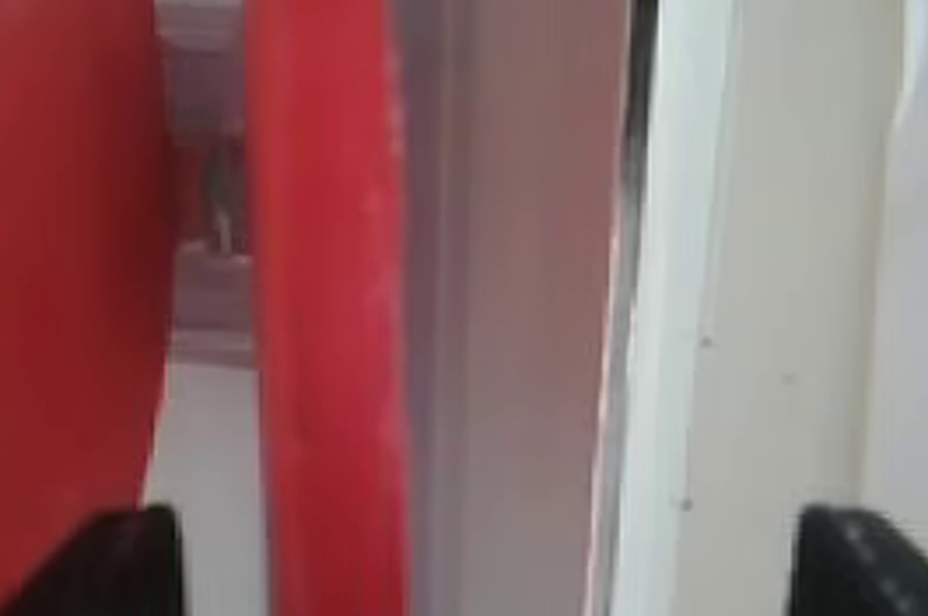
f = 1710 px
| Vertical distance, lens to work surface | 0.166 metres. |
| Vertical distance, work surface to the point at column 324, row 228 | 0.075 metres. |
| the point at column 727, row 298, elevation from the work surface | 0.000 metres. |
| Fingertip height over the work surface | 0.063 metres. |
